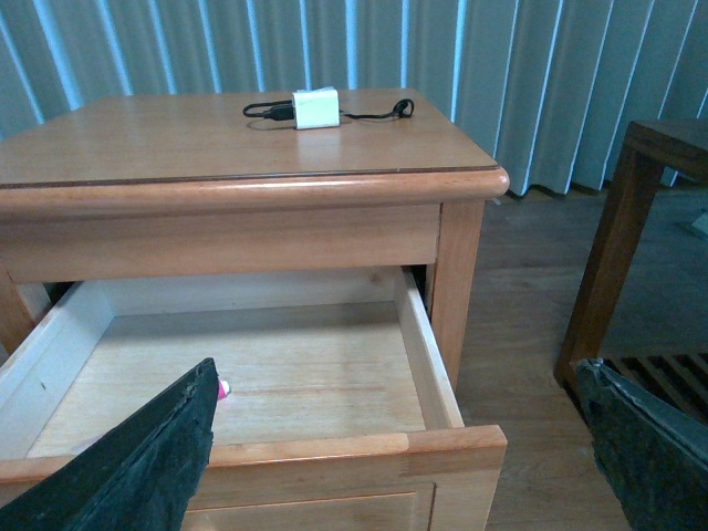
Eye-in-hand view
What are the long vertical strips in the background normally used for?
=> Covering a window
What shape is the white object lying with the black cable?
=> It is a small rectangular block shape.
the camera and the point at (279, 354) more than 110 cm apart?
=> Nope
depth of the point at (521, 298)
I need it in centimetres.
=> 104.7
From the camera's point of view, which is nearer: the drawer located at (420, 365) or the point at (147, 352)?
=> drawer located at (420, 365)
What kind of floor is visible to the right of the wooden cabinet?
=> It is a floor with a brownish-grey, wood-look surface.
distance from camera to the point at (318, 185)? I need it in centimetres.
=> 34.8
